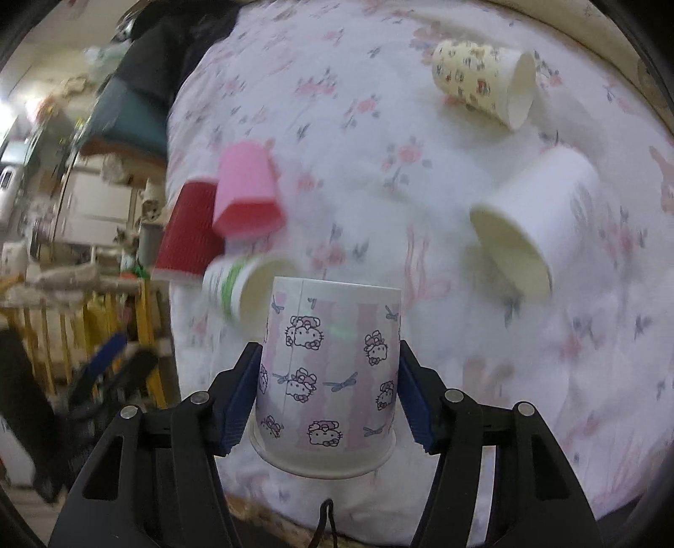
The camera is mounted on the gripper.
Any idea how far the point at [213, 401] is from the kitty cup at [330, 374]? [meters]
Roughly 0.041 meters.
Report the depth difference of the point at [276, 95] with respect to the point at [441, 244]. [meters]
Roughly 0.097 meters.
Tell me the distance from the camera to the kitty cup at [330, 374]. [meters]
Roughly 0.083 meters.
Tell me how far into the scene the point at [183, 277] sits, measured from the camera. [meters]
Roughly 0.232 meters.
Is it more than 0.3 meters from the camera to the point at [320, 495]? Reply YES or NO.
NO.
